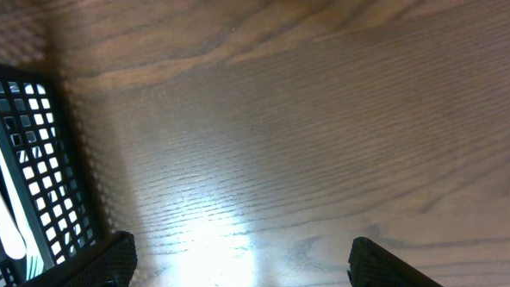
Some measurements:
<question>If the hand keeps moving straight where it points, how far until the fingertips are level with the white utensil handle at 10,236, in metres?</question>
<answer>0.141 m</answer>
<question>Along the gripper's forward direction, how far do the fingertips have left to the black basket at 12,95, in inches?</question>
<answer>4.8 in</answer>
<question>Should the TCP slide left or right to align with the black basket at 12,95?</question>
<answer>Left</answer>
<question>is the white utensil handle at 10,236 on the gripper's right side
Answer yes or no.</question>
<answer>No</answer>
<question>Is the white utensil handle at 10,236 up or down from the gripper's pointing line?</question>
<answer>Down</answer>
